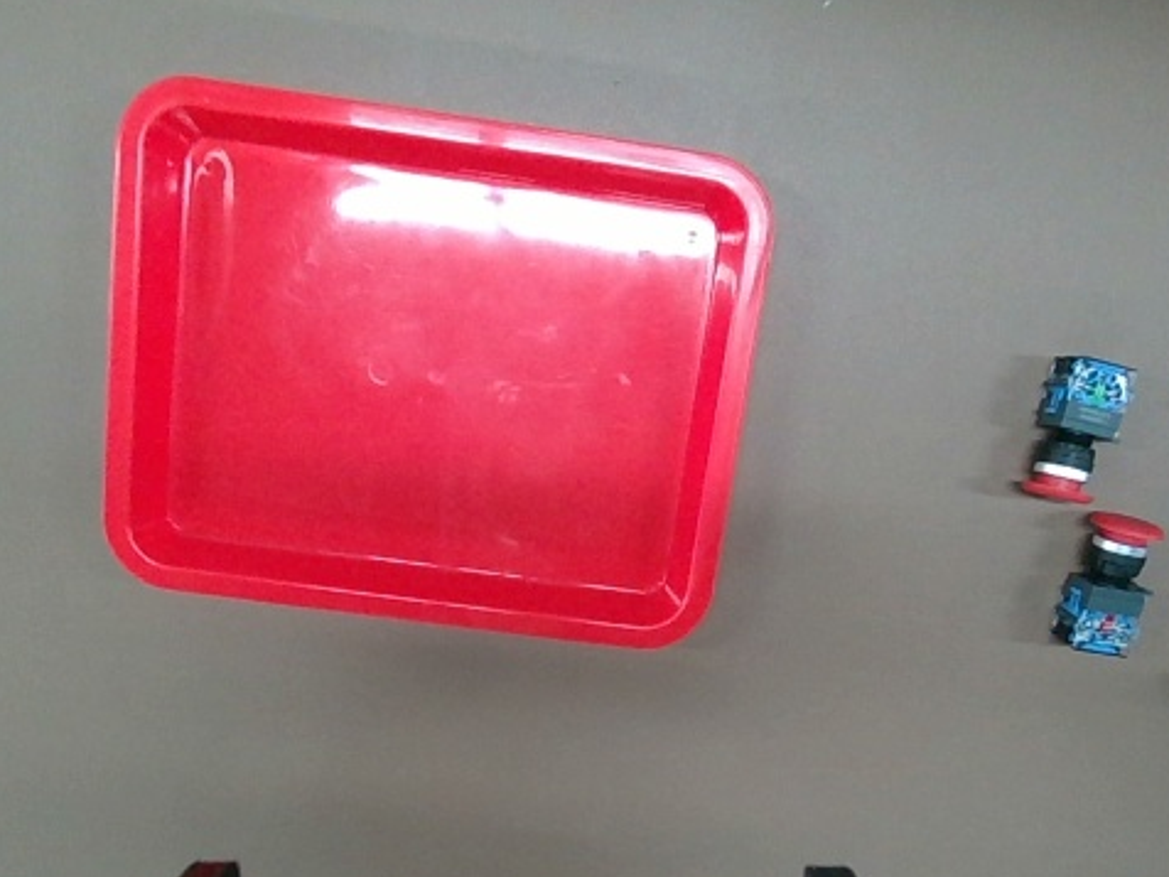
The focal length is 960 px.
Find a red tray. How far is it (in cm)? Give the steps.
Pixel: (431, 359)
Opposite edges: (109, 323), (743, 413)
Apparent size = sqrt((743 - 109)^2 + (413 - 323)^2) = 640 px
Actual size ≈ 33.4 cm
Depth = focal length * actual size / apparent size = 960 * 33.4 / 640 = 50.1 cm
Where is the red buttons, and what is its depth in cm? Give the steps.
Pixel: (1074, 426)
Opposite edges: (1060, 503), (1096, 357)
Apparent size = sqrt((1096 - 1060)^2 + (503 - 357)^2) = 150 px
Actual size ≈ 8.0 cm
Depth = focal length * actual size / apparent size = 960 * 8.0 / 150 = 51.2 cm
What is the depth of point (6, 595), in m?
0.546
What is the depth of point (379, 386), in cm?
52.6
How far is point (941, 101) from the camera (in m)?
0.503
